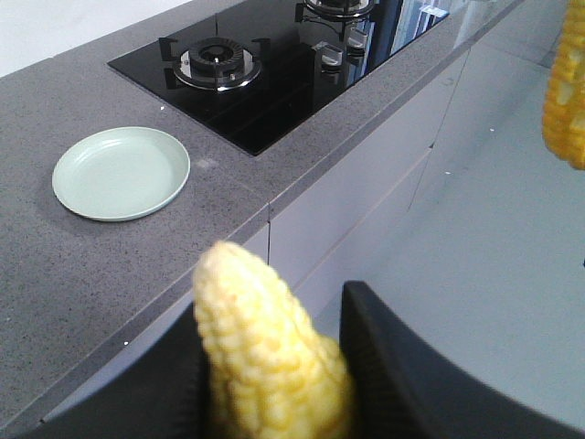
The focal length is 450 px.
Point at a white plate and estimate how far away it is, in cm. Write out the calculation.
Pixel: (121, 174)
Opposite edges: (53, 174), (187, 174)
Size in the image = 187 - 53 = 134 px
Real size: about 19.5 cm
Depth = focal length * real size / size in the image = 450 * 19.5 / 134 = 65.5 cm
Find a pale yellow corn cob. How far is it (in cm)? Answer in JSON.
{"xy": [563, 113], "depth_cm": 20.7}
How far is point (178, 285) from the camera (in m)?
0.59
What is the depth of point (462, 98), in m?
1.37
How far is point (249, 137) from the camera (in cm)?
78.2
